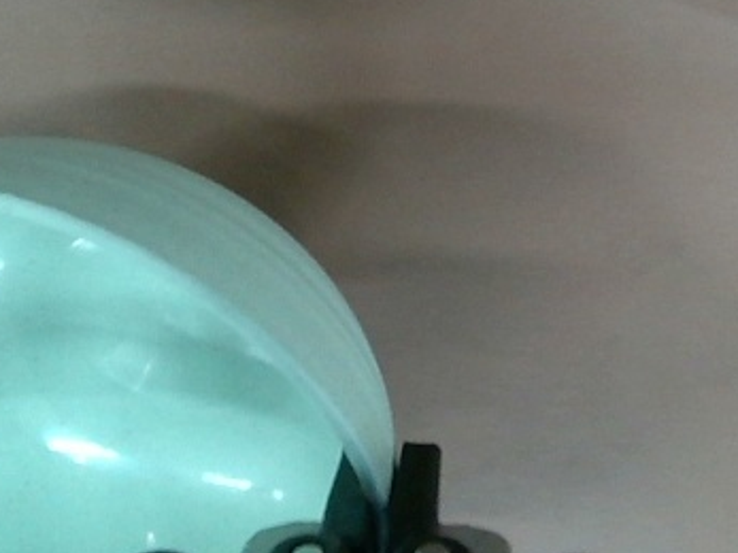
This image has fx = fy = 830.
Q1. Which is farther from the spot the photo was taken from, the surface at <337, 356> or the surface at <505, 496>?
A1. the surface at <505, 496>

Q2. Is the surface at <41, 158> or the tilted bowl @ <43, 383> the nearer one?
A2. the surface at <41, 158>

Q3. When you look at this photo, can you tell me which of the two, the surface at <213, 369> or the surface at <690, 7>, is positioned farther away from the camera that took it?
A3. the surface at <213, 369>

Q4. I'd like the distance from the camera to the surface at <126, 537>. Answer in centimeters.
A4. 20 cm

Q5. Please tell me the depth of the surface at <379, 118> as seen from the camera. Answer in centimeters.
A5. 19 cm

